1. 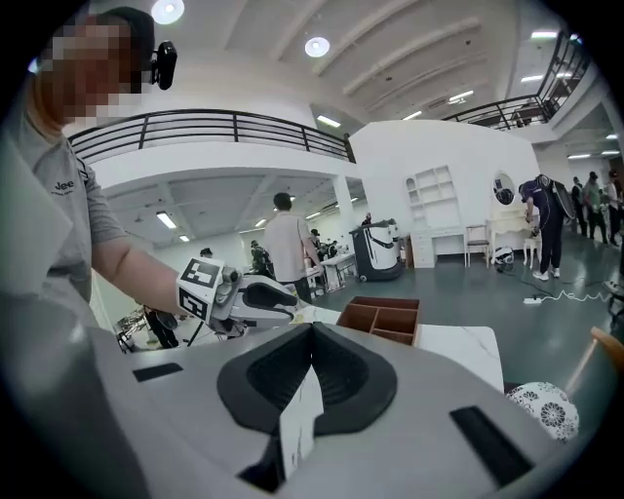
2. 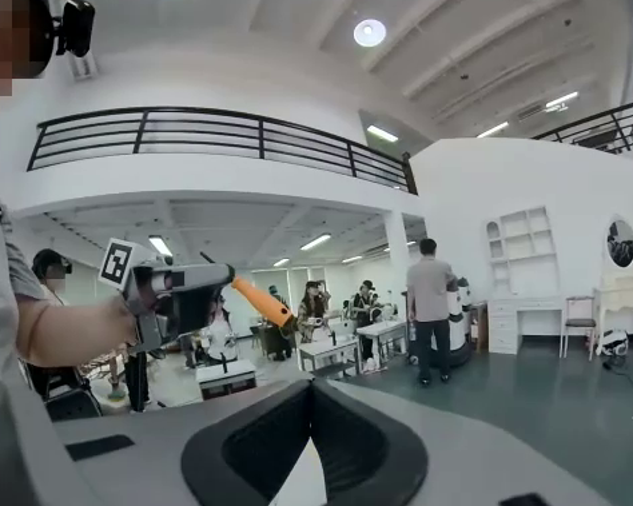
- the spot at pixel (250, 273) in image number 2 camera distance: 6.1 metres.
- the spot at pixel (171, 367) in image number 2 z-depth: 3.4 metres.
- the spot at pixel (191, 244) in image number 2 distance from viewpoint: 4.0 metres.
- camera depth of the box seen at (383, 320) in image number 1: 0.3 metres.
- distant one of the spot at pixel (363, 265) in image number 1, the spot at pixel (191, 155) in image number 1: The spot at pixel (363, 265) in image number 1.
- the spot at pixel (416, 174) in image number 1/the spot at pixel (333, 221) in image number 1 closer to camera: The spot at pixel (416, 174) in image number 1.
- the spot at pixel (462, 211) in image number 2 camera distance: 2.9 metres.
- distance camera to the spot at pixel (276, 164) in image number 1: 2.2 metres.
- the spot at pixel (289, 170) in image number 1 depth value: 2.4 metres.
